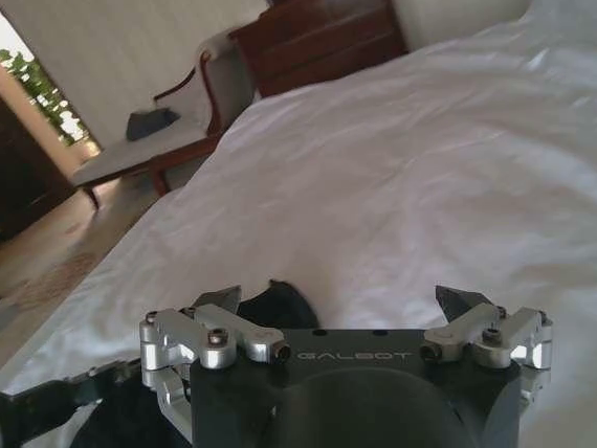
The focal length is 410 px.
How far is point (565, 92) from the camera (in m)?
0.725
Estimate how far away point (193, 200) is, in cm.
102.7
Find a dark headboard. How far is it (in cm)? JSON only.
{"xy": [337, 29], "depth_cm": 277.0}
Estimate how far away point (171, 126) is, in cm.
355.6
